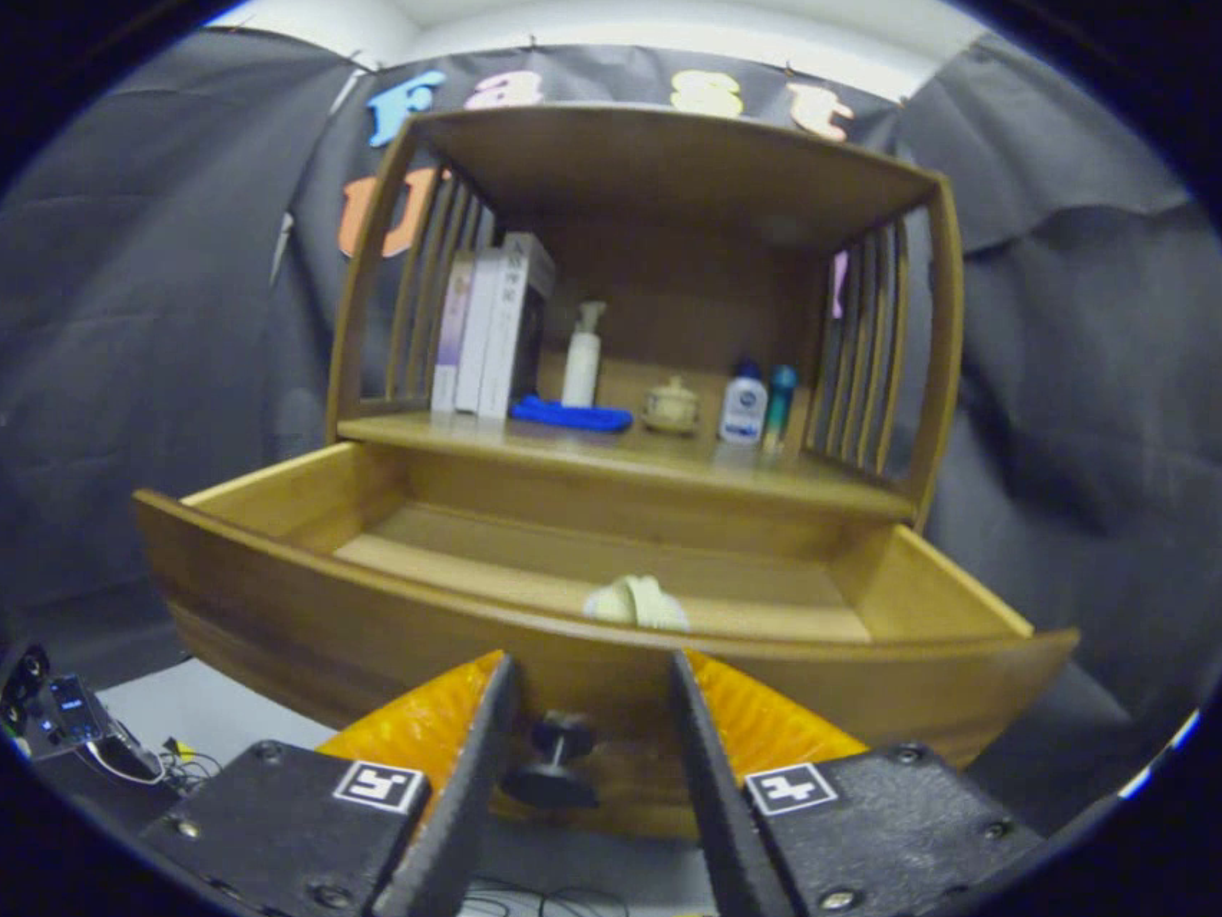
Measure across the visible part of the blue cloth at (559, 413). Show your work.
Actual span ≈ 14.7 cm
Opposite edges: (514, 405), (628, 426)
Span in the image = √((628 - 514)² + (426 - 405)²) = 116 px
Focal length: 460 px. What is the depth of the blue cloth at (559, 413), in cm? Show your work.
Distance = focal length · actual span / span in the image = 460 · 14.7 / 116 = 58.3 cm
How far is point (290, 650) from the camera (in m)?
0.155
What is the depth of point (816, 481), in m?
0.416
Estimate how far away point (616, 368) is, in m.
0.690
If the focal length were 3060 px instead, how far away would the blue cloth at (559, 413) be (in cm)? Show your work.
Distance = focal length · actual span / span in the image = 3060 · 14.7 / 116 = 387.8 cm
